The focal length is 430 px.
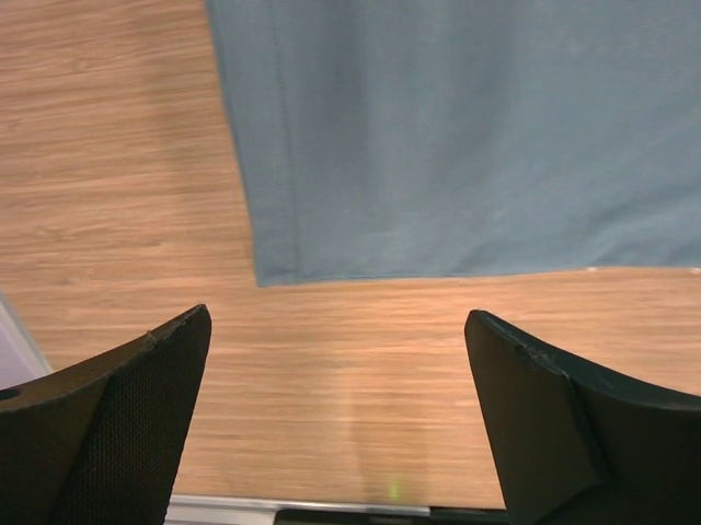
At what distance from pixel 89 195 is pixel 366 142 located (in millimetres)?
148

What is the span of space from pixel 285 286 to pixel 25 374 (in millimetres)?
221

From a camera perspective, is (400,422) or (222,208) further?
(400,422)

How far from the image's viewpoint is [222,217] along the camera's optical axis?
0.721 feet

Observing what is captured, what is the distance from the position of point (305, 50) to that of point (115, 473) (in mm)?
159

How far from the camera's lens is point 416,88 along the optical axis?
176mm

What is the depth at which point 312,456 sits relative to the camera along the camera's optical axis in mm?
318

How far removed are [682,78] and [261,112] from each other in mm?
168

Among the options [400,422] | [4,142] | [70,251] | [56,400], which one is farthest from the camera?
[400,422]

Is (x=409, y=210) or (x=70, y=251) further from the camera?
(x=70, y=251)

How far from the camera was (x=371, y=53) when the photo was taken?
0.171m

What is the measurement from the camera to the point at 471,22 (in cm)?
16.1

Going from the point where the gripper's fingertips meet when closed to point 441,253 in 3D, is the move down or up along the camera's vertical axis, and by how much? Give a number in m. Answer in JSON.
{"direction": "up", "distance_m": 0.024}

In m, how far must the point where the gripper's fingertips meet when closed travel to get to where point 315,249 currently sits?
0.079

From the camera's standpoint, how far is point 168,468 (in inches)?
4.44

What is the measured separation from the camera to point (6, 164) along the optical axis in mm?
218

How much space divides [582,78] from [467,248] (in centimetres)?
8.6

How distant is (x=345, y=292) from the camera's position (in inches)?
9.26

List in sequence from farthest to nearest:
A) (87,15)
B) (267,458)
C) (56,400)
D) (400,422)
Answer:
(267,458), (400,422), (87,15), (56,400)

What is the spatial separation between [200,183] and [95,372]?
0.138m

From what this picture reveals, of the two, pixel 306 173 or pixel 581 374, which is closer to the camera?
pixel 581 374

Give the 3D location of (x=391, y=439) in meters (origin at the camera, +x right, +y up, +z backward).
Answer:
(0.028, -0.120, -0.296)

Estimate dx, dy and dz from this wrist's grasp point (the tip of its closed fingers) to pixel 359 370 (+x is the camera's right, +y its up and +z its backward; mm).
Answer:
(8, -47, -116)

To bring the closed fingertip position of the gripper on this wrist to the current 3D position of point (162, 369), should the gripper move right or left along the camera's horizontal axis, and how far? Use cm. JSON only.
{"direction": "left", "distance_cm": 4.5}

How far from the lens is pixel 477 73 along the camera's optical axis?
0.559ft

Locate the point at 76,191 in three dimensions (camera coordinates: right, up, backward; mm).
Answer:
(-144, 38, -222)

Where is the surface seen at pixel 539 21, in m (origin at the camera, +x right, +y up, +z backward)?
(0.070, 0.091, -0.158)
